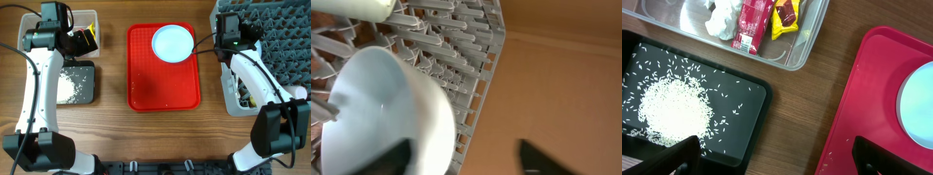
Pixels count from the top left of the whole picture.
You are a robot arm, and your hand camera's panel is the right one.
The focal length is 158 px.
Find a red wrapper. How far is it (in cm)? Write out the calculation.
Position in the image: (751, 24)
Endpoints: (738, 19), (765, 28)
Apparent size = √((765 − 738)² + (28 − 19)²) = 28 px
True size ≈ 4.6 cm
Distance from the camera = focal length × true size / apparent size = 158 × 4.6 / 28 = 26.0 cm
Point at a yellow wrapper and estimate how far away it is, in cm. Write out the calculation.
Position in the image: (784, 17)
Endpoints: (771, 19), (797, 19)
Apparent size = 797 − 771 = 26 px
True size ≈ 4.5 cm
Distance from the camera = focal length × true size / apparent size = 158 × 4.5 / 26 = 27.3 cm
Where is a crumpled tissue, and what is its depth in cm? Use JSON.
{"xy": [723, 19], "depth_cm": 23.8}
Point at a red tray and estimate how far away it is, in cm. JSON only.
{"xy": [865, 97], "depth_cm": 32.4}
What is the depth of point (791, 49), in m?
0.30
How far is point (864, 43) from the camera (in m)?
0.32
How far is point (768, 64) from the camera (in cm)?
30.3
